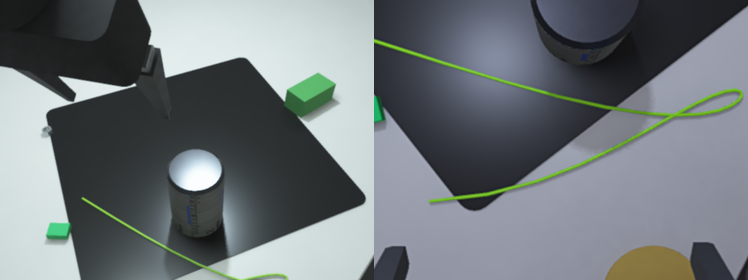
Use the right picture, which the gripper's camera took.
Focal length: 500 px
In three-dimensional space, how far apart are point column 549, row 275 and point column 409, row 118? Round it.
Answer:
Around 0.18 m
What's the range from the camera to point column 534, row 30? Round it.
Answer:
Around 0.43 m
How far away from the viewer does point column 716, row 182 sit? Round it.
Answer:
Around 0.44 m
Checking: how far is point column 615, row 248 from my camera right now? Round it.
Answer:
Around 0.44 m
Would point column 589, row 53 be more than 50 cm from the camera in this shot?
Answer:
No
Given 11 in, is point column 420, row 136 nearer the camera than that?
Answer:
No
